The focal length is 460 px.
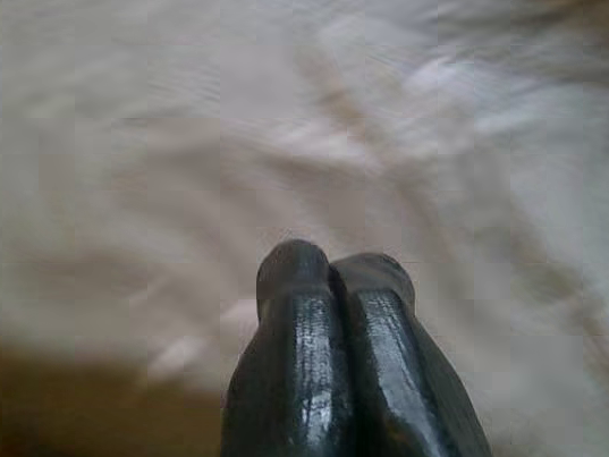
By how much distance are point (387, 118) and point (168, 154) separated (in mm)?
217

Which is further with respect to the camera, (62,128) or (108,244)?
(62,128)

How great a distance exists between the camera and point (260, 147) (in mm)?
424

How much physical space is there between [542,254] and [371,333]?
0.387 meters

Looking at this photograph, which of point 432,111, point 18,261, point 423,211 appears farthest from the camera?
point 432,111

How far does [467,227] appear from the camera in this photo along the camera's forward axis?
0.403 meters

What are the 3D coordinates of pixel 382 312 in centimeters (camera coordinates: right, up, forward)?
(1.1, -1.2, 6.6)

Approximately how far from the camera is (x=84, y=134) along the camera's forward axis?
16.51 inches

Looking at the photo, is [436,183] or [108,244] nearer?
[108,244]

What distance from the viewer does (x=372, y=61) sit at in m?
0.529

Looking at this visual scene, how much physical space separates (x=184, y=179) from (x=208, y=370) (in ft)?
0.555

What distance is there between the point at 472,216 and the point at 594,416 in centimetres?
17.9

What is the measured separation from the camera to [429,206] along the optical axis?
410 mm

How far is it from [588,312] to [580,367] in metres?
0.049

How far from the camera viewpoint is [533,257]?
39.3cm

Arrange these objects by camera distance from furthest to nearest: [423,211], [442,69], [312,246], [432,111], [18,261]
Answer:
[442,69] → [432,111] → [423,211] → [18,261] → [312,246]

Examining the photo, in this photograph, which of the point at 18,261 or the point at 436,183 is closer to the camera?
the point at 18,261

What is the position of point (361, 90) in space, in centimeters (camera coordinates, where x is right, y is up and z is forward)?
(6.0, 14.6, 49.1)

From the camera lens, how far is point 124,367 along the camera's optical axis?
31.4 centimetres

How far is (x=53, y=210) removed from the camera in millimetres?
372

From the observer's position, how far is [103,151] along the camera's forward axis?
0.410 meters

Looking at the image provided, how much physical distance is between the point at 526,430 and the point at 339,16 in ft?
1.623

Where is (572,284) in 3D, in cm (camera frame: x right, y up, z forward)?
(22.3, -4.7, 38.3)
